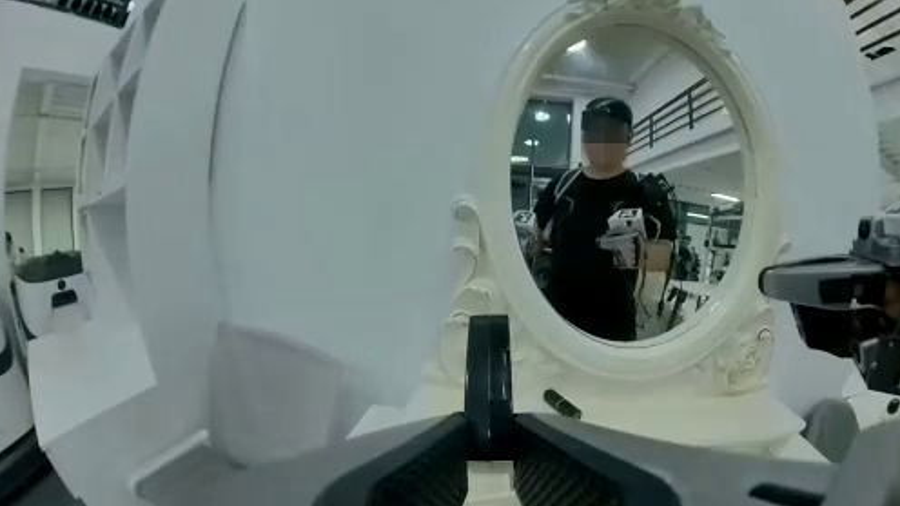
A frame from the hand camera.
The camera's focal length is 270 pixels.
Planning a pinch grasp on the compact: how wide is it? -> 19 millimeters.
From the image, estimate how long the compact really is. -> 64 millimeters.
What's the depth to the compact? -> 117 millimeters.
